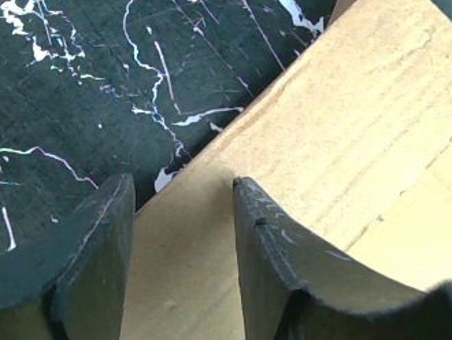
How big is the sideways gap from the hand to the cardboard located at x=385, y=139, and which way?
[A] 5.9 cm right
[B] 5.9 cm left
[A]
Along the tool's pointing axis, how far past the tip is the cardboard located at x=385, y=139?
1.5 cm
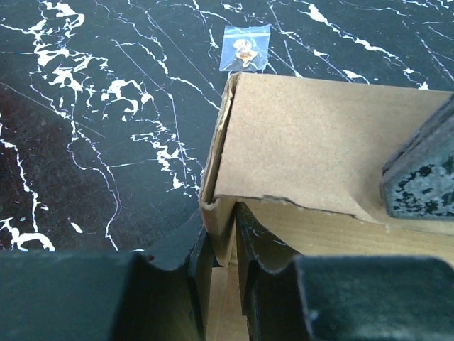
How big is the sideways gap from the hand to the packet located at x=245, y=45, and which way?
1.6 cm right
Along the tool's pointing axis, how far past the tip is the packet located at x=245, y=45?
[A] 58.1 cm
[B] 24.1 cm
[C] 15.6 cm
[D] 37.4 cm
[C]
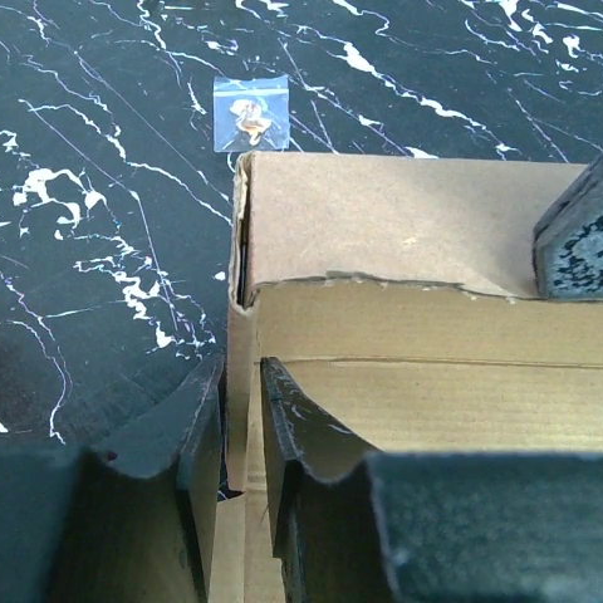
How big is the sideways gap from the hand to the cardboard located at x=381, y=273, and which way?
[A] 2.8 cm left
[B] 2.8 cm right
[B]
